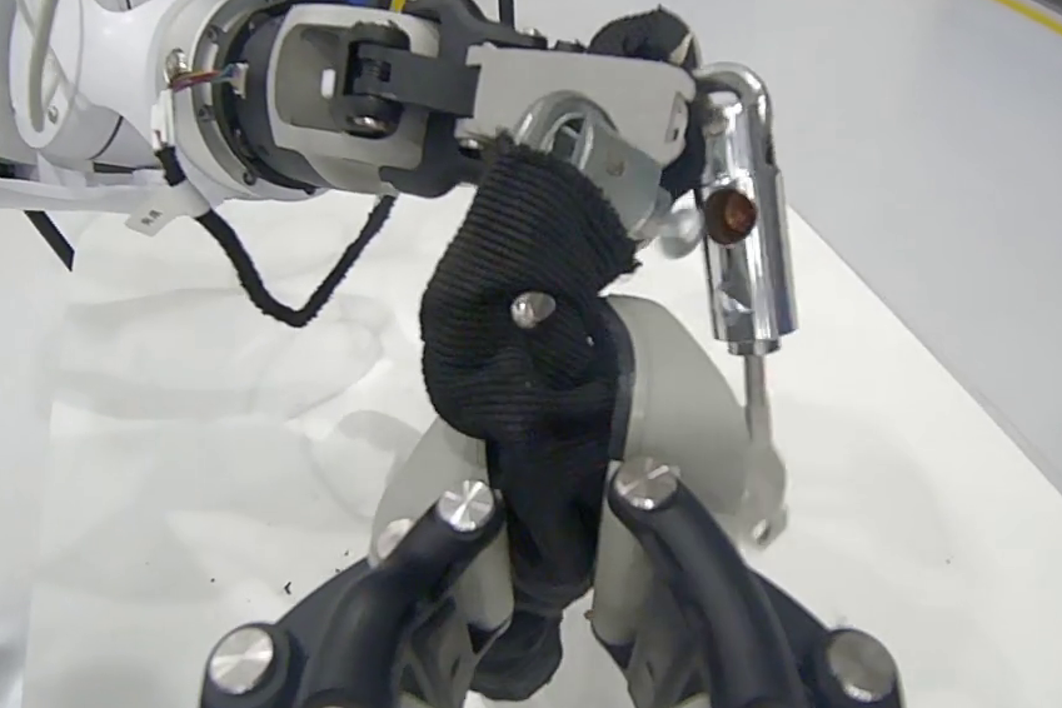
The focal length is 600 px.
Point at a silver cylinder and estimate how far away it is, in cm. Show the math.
Location: (742, 188)
Endpoints: (728, 64), (757, 352)
Span in the image = √((757 − 728)² + (352 − 64)²) = 289 px
Physical span ≈ 6.0 cm
Distance from the camera = focal length × physical span ÷ span in the image = 600 × 6.0 ÷ 289 = 12.5 cm
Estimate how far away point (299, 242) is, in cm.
49.6
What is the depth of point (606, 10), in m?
2.400
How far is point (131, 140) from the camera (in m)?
0.230
